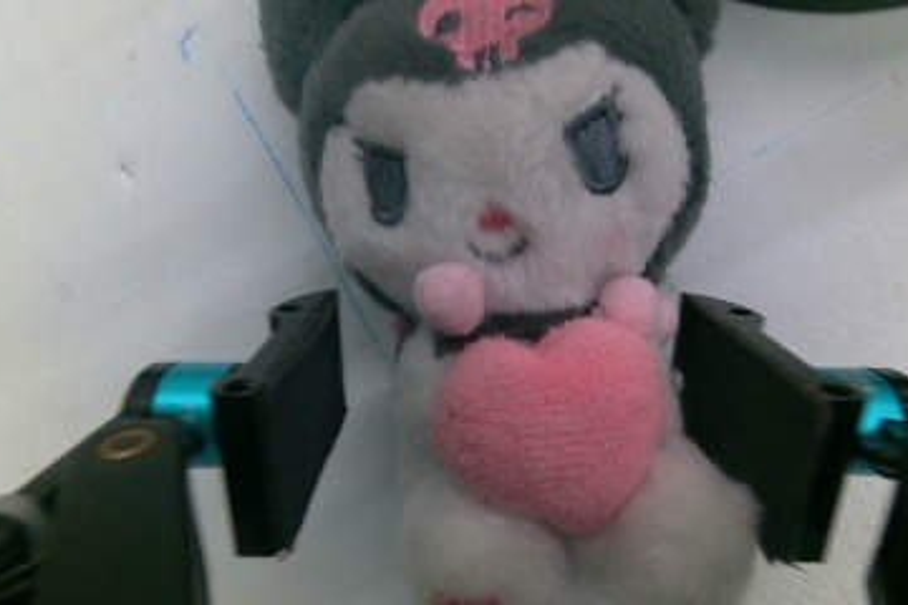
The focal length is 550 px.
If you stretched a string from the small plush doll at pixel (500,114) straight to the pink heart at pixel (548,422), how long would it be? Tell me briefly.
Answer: Around 0.038 m, point to point.
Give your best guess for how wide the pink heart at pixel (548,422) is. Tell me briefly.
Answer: Roughly 0.026 m.
